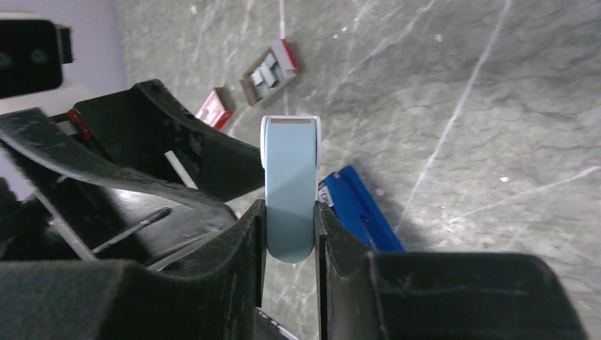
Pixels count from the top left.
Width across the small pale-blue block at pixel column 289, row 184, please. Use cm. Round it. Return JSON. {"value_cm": 2}
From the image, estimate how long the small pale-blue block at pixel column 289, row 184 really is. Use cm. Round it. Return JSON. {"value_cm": 7}
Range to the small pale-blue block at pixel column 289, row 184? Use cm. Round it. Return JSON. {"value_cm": 13}
